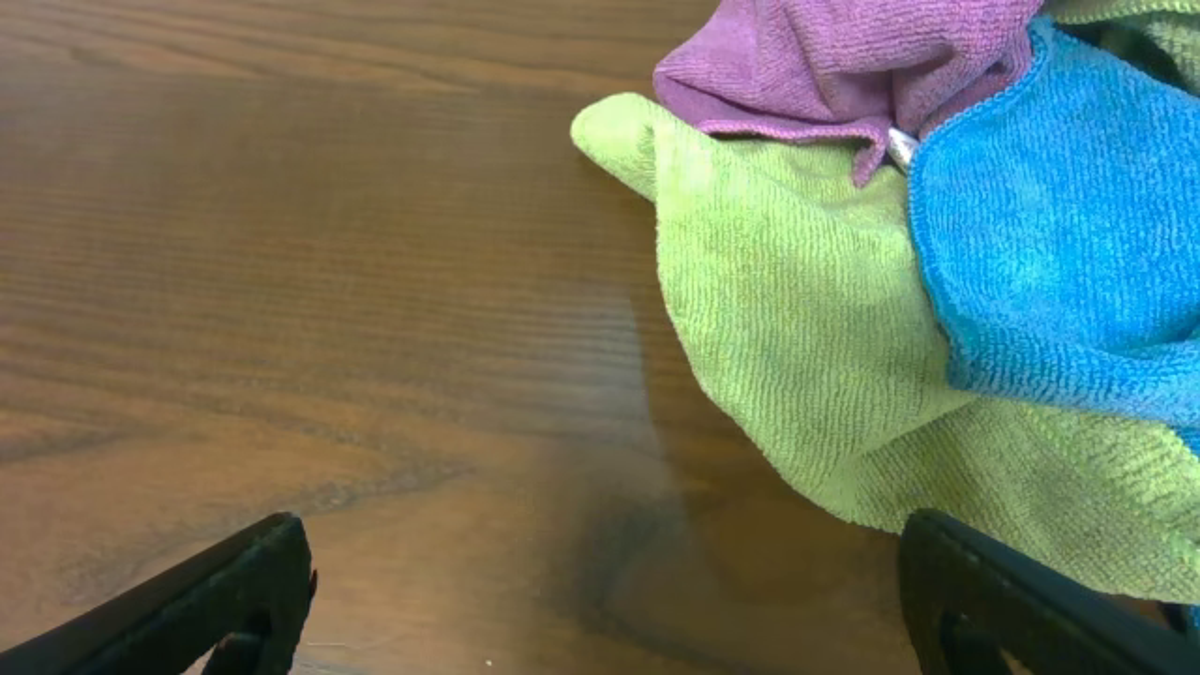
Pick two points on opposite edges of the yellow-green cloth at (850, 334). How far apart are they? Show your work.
Real size ~ 22.1 cm
Edge pixels: (603, 102), (1126, 594)
Size in the image = sqrt((1126 - 603)**2 + (594 - 102)**2) = 718 px
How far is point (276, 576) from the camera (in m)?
0.087
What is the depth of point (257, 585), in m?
0.082
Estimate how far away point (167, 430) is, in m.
0.198
